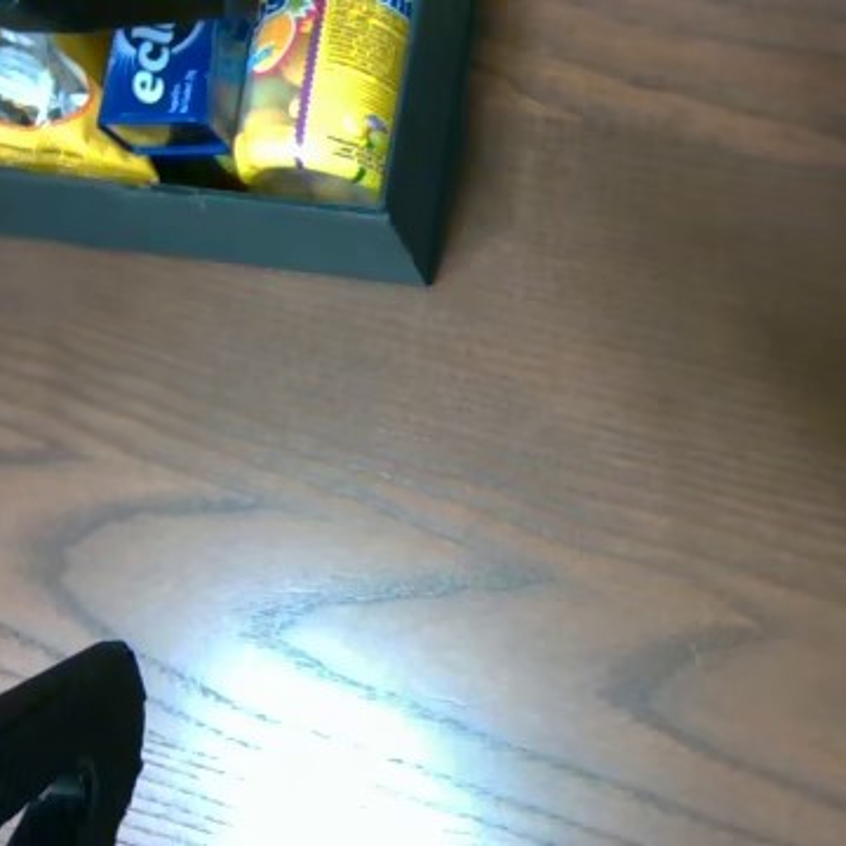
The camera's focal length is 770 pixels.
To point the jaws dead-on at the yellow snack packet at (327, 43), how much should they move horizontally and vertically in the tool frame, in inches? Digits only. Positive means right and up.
-2.1, 3.1

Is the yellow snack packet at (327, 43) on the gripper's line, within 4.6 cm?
No

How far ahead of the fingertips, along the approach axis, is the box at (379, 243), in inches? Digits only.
7.3

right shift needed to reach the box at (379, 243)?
No

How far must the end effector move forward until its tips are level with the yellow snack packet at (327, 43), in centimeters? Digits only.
18.3

